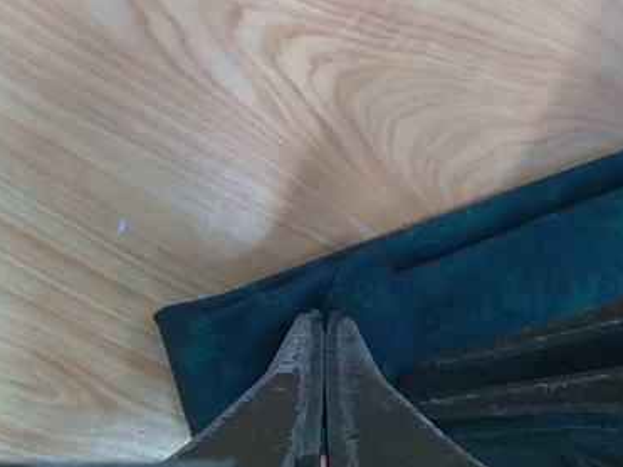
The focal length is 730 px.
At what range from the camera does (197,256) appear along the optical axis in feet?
0.517

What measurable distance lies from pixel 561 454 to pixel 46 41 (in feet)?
0.388

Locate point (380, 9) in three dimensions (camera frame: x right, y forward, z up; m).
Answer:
(0.016, 0.166, 0.051)

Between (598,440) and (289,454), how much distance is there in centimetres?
5.8

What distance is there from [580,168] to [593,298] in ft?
0.118

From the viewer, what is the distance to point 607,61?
0.197 metres

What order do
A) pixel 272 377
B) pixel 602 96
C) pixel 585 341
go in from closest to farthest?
pixel 272 377, pixel 585 341, pixel 602 96

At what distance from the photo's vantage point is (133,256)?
152 millimetres

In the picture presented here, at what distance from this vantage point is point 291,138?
0.162 meters

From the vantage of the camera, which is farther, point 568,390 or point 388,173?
point 388,173

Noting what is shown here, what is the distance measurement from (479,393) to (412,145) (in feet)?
0.222

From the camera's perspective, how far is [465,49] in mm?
177

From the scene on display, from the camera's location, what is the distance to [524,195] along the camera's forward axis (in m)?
0.189

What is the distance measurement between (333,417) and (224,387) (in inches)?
2.68

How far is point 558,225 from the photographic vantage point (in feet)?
0.614

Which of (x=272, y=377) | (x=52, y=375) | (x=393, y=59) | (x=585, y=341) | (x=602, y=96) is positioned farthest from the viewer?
(x=602, y=96)

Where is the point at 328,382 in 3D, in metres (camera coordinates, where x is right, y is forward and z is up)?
(0.003, 0.107, -0.022)

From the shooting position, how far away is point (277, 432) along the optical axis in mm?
87

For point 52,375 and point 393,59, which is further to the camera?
point 393,59

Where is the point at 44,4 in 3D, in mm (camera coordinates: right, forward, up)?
(-50, 137, 43)

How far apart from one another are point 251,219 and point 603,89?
0.108 m

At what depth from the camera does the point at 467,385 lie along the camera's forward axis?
13.8 cm
